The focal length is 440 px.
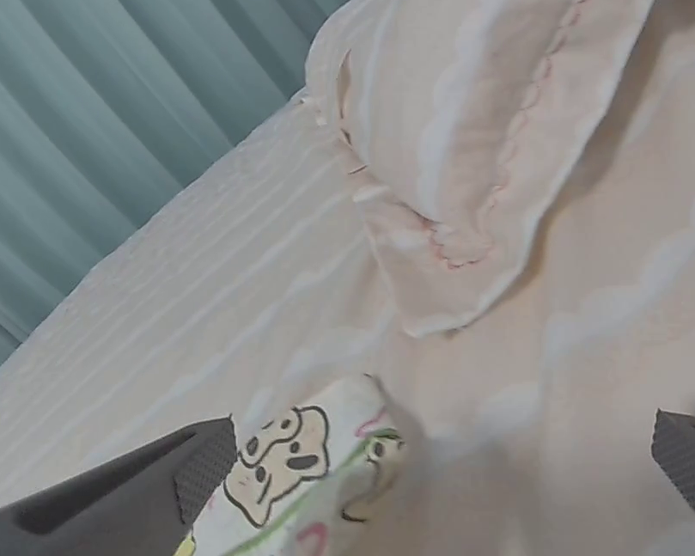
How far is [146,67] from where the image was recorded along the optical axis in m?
1.127

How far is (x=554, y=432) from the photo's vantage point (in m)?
0.123

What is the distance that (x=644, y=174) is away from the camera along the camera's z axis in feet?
0.512

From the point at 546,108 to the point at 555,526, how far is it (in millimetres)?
168

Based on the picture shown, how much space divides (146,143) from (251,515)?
1.303 metres

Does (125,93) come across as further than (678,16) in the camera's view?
Yes

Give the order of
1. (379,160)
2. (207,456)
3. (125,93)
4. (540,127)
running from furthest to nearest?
1. (125,93)
2. (379,160)
3. (540,127)
4. (207,456)

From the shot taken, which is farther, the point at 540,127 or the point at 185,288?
the point at 185,288

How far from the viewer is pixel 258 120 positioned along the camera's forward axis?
126.7 centimetres

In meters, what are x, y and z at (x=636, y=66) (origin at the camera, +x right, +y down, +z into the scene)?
(0.161, -0.116, 0.197)

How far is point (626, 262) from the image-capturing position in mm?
140

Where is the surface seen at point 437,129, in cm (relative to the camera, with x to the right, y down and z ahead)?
(4.2, -7.0, 19.8)

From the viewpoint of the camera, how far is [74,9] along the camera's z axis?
1007mm

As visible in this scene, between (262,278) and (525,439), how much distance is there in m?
0.239

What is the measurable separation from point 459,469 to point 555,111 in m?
0.156

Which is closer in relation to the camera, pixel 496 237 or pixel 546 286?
pixel 546 286

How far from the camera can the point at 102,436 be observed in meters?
0.342

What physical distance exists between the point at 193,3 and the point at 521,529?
1.350m

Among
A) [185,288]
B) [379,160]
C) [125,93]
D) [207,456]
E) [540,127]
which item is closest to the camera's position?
[207,456]

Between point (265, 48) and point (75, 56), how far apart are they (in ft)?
1.791

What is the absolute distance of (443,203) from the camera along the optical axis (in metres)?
0.205

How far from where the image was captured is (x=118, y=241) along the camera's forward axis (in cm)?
135.1

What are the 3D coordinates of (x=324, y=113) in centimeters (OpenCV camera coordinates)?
(-3.0, -18.4, 48.3)
